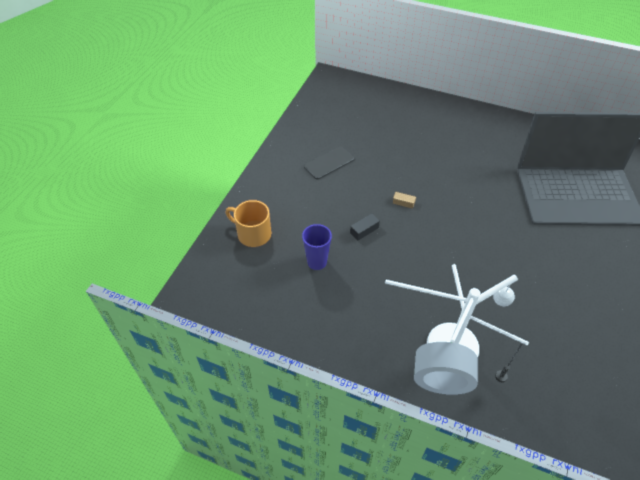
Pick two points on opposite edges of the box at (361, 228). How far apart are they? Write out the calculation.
Real size: about 7.7 cm
Edges: (352, 234), (377, 219)
Size in the image = sqrt((377 - 352)^2 + (234 - 219)^2) = 29 px
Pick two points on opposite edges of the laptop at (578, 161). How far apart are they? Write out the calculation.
Real size: about 29.4 cm
Edges: (578, 112), (578, 224)
Size in the image = 224 - 112 = 112 px
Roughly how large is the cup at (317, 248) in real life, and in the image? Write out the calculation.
Real size: about 11.2 cm
Edges: (317, 224), (317, 269)
Size in the image = 269 - 224 = 45 px
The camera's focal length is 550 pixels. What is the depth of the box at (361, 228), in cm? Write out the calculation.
Distance from the camera = focal length * real size / size in the image = 550 * 7.7 / 29 = 146.0 cm
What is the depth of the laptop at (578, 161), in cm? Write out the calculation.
Distance from the camera = focal length * real size / size in the image = 550 * 29.4 / 112 = 144.4 cm
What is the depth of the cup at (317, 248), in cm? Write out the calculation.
Distance from the camera = focal length * real size / size in the image = 550 * 11.2 / 45 = 136.9 cm
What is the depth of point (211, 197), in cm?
255.6
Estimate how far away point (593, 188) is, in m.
1.52
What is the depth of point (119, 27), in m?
3.44
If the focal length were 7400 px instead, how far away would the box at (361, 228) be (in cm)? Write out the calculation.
Distance from the camera = focal length * real size / size in the image = 7400 * 7.7 / 29 = 1964.8 cm
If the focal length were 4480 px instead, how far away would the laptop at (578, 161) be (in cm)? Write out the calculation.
Distance from the camera = focal length * real size / size in the image = 4480 * 29.4 / 112 = 1176.0 cm
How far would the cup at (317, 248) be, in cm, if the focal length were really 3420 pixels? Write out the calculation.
Distance from the camera = focal length * real size / size in the image = 3420 * 11.2 / 45 = 851.2 cm
